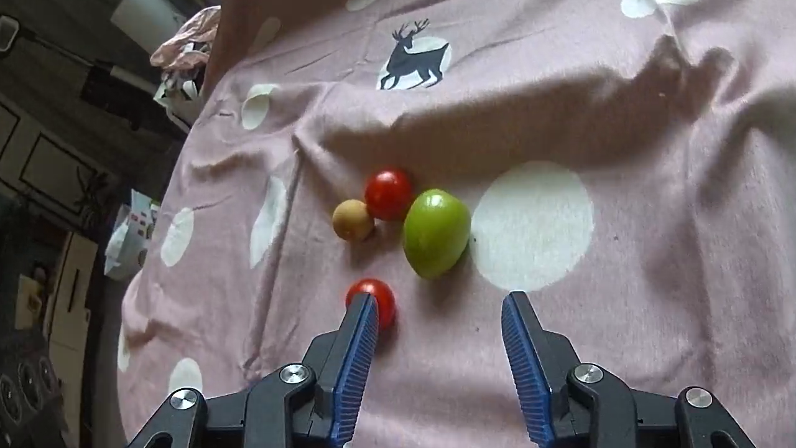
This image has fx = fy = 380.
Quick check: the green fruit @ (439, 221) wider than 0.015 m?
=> Yes.
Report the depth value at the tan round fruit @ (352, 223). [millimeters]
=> 230 mm.
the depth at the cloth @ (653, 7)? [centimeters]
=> 18.2 cm.
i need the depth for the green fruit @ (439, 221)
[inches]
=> 7.5 in.
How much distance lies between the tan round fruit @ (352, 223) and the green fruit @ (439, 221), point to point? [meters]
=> 0.066 m.
